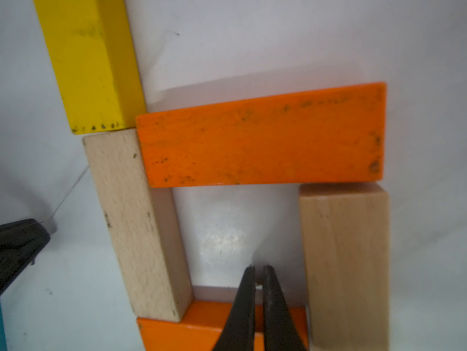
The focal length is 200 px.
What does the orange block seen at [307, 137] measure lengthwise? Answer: 8.9 cm
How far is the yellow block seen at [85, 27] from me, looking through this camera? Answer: 7.3 cm
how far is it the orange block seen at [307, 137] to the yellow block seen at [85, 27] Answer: 9.1 cm
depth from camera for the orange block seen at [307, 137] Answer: 6.7 cm
